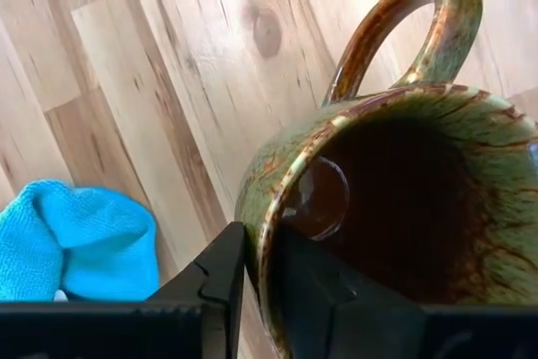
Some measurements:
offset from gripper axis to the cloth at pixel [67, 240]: 11.3 cm to the left; 4.6 cm down
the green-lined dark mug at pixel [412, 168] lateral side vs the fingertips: Right
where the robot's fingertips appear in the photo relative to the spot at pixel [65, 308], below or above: Above
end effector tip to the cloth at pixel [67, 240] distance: 14.3 cm
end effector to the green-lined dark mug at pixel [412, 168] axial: 3.4 cm
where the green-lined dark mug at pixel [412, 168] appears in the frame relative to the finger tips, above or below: Above
